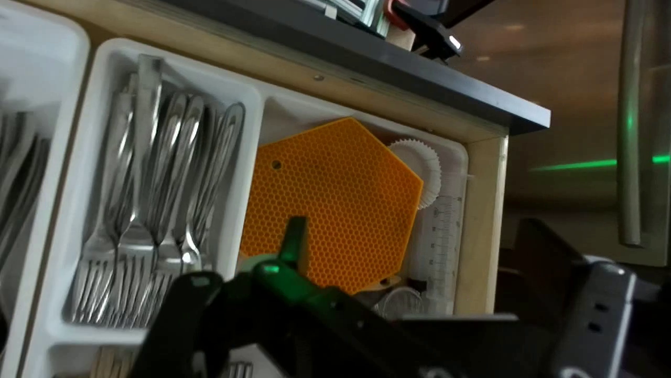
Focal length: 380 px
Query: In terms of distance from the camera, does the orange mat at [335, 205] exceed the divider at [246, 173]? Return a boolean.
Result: True
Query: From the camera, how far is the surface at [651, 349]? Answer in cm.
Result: Looks like 11.5 centimetres.
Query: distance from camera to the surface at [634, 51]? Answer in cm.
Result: That's 55.0 centimetres.
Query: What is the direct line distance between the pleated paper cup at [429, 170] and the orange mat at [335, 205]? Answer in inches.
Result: I'd say 4.3 inches.
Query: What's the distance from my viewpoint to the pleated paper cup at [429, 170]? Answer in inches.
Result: I'd say 16.0 inches.
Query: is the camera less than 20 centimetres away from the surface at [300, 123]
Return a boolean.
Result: False
